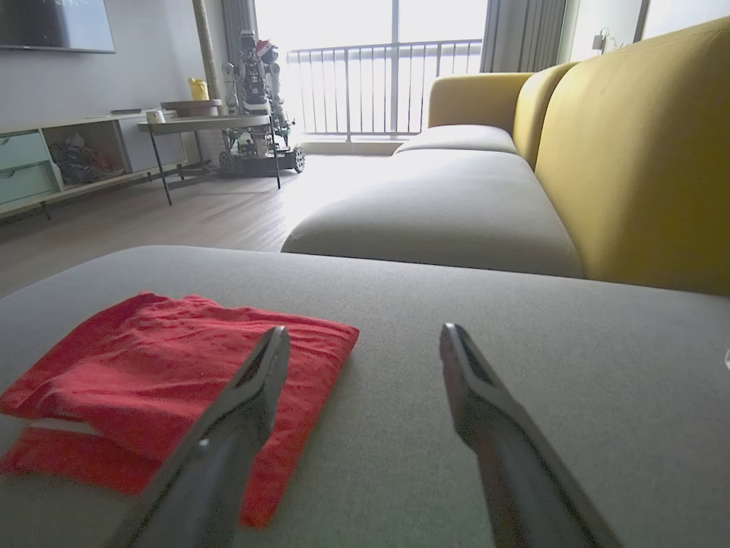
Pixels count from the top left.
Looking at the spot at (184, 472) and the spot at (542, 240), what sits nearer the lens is the spot at (184, 472).
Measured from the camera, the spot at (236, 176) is 303.8 cm away.
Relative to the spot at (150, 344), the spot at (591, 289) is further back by 14.8 cm.
